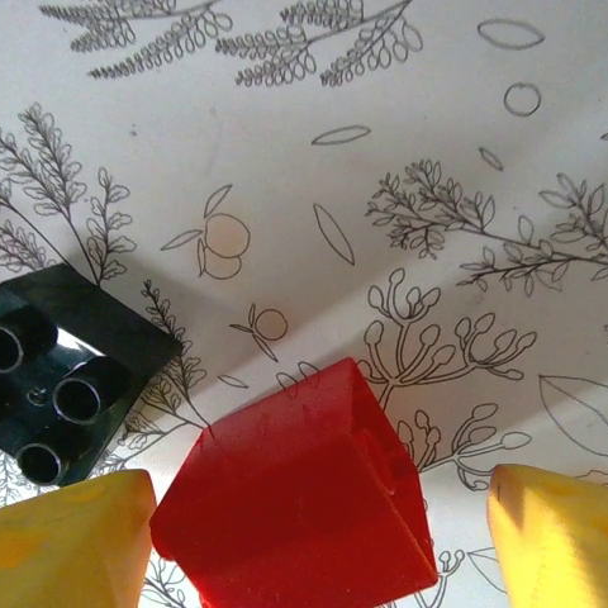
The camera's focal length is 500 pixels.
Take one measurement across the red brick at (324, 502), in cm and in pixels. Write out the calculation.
True size ≈ 4.9 cm
Endpoints: (183, 571), (412, 460)
Size in pixels = √((412 - 183)² + (571 - 460)²) = 254 px
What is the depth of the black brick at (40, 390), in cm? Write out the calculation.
True size ≈ 3.6 cm
Endpoints: (0, 449), (107, 293)
Size in pixels = √((107 - 0)² + (449 - 293)²) = 189 px
Depth = focal length × true size / size in pixels = 500 × 3.6 / 189 = 9.5 cm
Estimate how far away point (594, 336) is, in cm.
9.8
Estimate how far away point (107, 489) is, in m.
0.080
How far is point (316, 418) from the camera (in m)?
0.086
